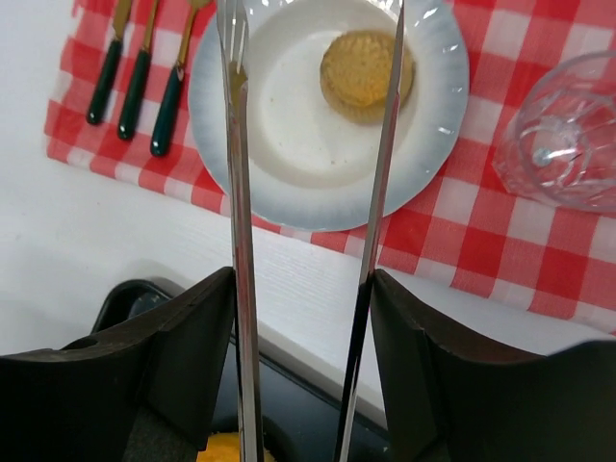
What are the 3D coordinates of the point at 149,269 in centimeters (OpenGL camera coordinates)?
(-15.9, -3.9, -35.9)

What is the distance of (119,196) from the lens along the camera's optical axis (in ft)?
1.193

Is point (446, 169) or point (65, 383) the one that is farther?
point (446, 169)

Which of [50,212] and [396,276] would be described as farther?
[50,212]

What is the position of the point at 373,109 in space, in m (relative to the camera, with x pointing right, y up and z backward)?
(0.043, 0.090, -0.284)

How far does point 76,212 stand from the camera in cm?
37.5

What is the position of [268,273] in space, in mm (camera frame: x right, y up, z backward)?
(-43, -40, -334)

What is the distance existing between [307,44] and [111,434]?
12.05 inches

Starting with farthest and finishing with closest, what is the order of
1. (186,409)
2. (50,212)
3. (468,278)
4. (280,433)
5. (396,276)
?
(50,212), (280,433), (396,276), (468,278), (186,409)

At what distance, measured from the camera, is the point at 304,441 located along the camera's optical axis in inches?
13.08

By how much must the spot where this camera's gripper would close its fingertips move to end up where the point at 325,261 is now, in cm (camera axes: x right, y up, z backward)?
(1.4, -0.9, -17.3)

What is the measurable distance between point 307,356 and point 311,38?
26.7cm

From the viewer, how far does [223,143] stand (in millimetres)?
300

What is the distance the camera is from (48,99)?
0.377 meters

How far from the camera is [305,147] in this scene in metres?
0.309

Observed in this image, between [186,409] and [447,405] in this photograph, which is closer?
[447,405]

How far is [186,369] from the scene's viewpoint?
0.309ft

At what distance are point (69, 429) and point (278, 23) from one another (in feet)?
1.043

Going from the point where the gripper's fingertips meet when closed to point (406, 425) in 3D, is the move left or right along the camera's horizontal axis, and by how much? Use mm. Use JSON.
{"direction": "right", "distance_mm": 27}

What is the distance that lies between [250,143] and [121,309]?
0.668 ft

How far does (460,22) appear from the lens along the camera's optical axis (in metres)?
0.281

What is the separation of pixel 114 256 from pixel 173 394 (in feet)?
1.073

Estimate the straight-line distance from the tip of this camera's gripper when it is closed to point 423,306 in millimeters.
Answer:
58

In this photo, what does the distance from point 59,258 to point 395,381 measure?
1.309 feet

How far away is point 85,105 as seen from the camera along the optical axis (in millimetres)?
361

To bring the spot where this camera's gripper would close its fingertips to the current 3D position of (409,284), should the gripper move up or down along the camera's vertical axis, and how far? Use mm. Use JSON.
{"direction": "down", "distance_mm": 27}

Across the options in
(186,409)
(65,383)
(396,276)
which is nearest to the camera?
(65,383)
